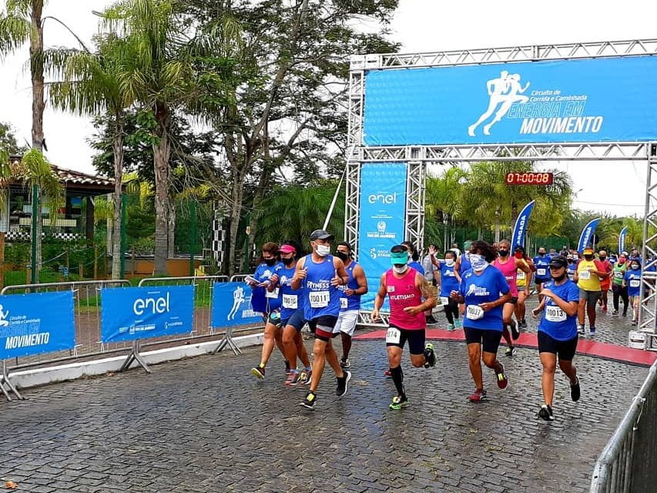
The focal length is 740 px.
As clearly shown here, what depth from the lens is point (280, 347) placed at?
10.1 m

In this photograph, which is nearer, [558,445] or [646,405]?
[646,405]

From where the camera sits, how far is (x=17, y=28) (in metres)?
16.8

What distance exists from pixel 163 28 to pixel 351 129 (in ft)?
19.4

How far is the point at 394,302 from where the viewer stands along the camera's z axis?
848 centimetres

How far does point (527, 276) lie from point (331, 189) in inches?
490

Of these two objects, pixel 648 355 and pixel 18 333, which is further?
pixel 648 355

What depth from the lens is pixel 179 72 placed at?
1876cm

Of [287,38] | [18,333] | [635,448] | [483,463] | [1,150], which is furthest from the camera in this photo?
[287,38]

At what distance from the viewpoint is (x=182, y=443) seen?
6866 mm

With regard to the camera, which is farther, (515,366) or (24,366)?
(515,366)

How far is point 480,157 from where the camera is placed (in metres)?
15.4

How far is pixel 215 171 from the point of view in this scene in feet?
84.9

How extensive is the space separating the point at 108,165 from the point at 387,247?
13895 millimetres

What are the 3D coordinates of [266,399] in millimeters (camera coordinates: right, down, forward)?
(-719, 1787, 8725)

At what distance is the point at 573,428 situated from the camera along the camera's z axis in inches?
305

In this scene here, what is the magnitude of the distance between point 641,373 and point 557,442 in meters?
5.09

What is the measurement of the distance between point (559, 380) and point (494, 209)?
32.1 m

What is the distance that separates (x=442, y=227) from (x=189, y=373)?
24367 mm

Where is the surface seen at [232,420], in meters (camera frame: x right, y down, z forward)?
(-0.99, 1.79, 7.72)

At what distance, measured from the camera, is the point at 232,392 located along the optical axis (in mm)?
9159

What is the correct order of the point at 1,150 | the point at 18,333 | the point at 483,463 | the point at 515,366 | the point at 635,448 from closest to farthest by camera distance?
the point at 635,448 < the point at 483,463 < the point at 18,333 < the point at 515,366 < the point at 1,150

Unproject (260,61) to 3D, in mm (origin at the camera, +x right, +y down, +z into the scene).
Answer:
(-2239, -6127, 24693)
